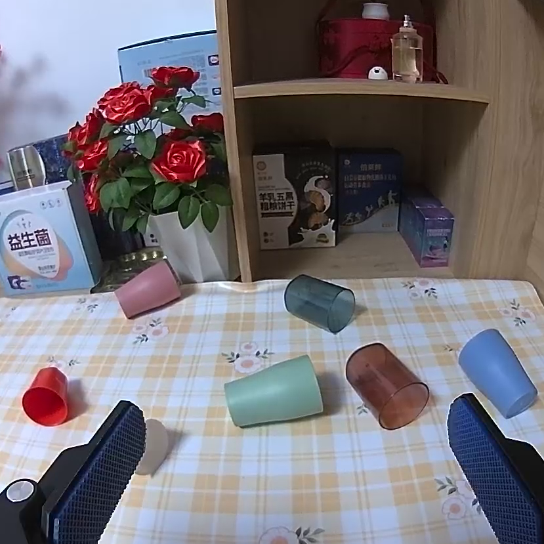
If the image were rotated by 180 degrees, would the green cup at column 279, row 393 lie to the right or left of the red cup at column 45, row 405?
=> Left
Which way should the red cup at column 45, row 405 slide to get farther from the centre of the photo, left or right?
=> Left
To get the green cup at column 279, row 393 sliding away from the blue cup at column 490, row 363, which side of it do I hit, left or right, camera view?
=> Right
